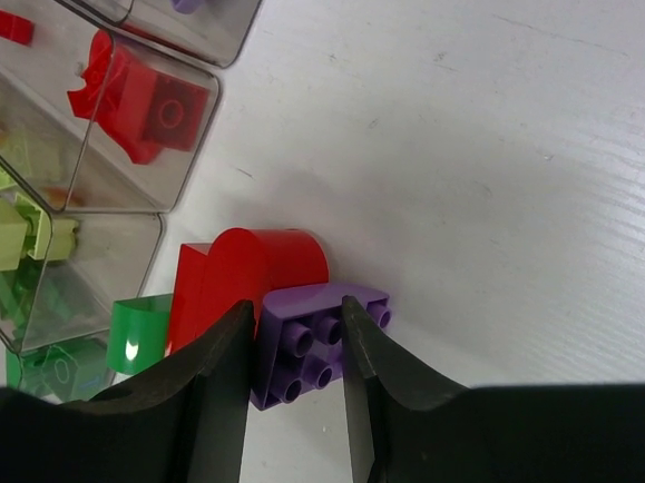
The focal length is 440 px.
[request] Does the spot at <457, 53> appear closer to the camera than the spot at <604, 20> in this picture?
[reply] no
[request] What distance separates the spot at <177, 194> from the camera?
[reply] about 22.6 cm
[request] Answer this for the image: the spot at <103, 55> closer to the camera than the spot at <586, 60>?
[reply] no
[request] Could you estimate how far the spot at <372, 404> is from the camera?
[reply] about 7.5 cm
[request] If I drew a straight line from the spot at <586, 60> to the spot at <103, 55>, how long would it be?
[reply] about 21.9 cm
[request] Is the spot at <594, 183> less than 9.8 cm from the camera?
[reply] no
